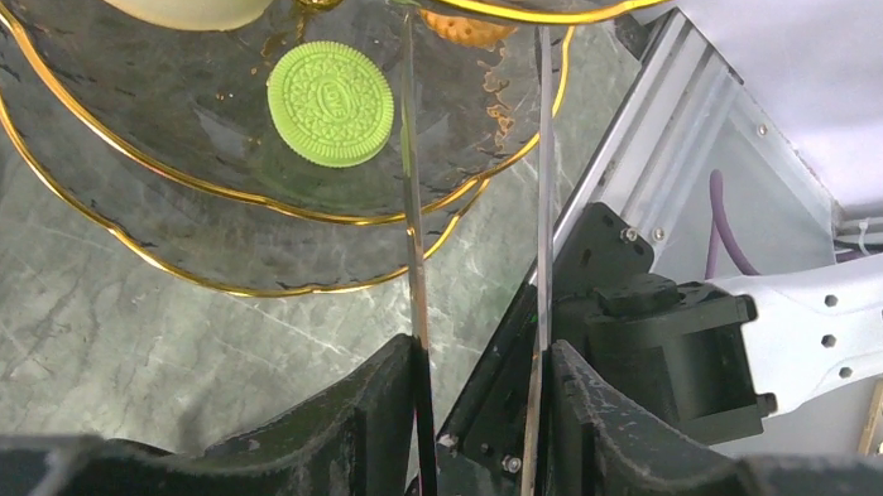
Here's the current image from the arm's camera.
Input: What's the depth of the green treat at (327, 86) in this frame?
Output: The depth is 7.7in.
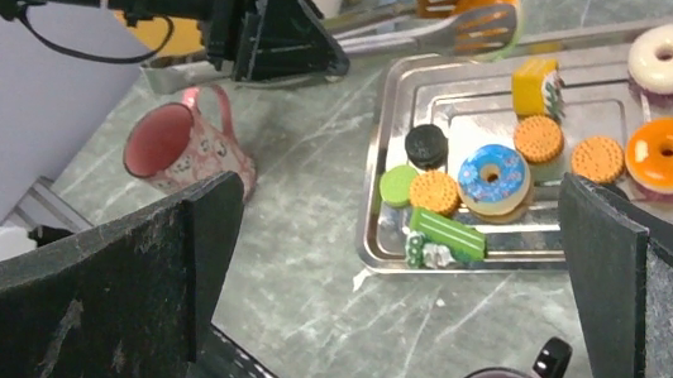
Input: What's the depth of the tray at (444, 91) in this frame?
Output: The depth is 24.3in.
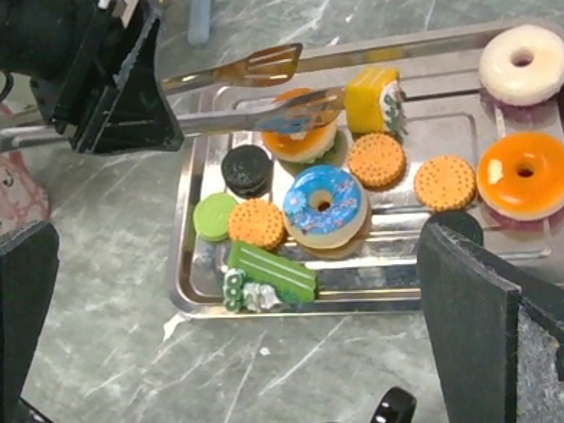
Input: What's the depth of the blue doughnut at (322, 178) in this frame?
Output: The depth is 20.2in.
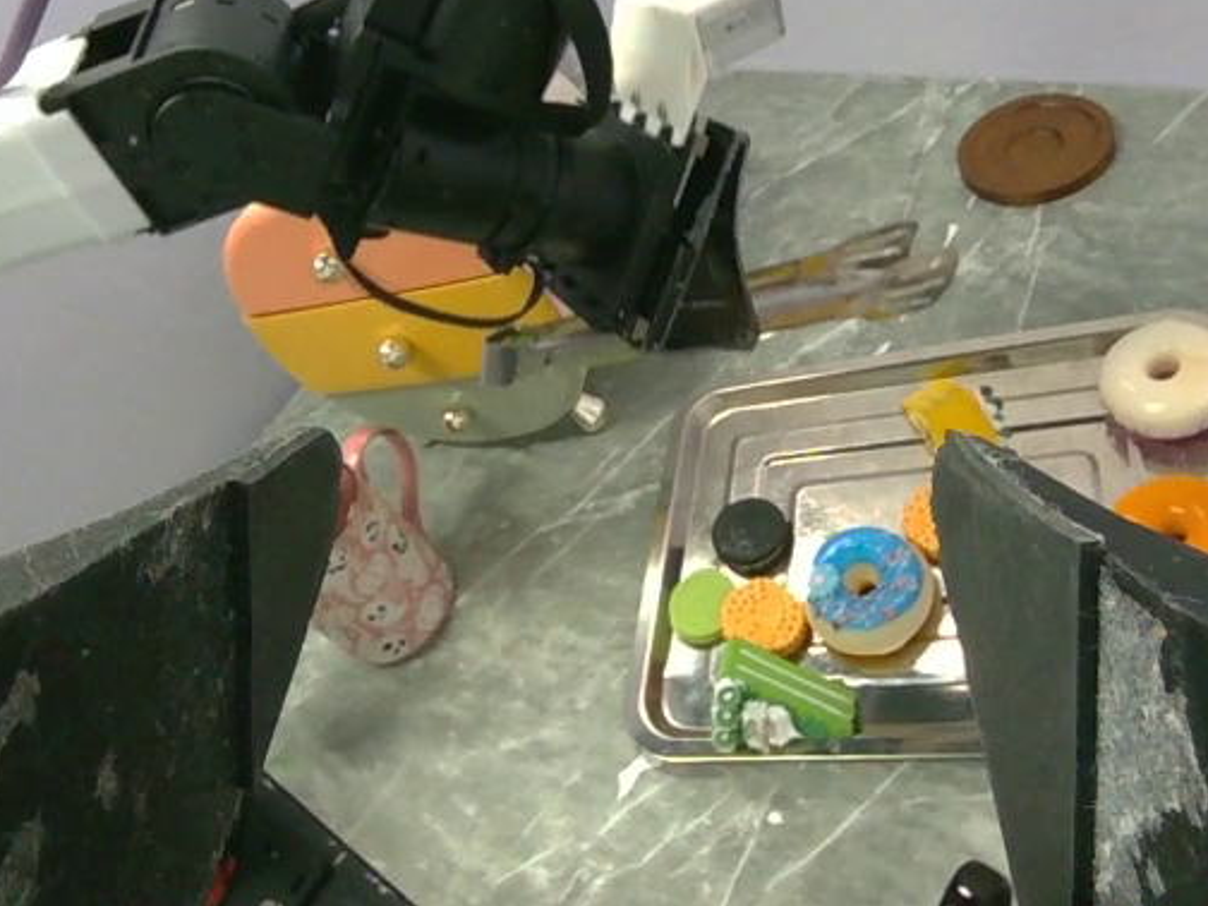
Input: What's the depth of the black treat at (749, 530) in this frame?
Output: The depth is 24.4in.
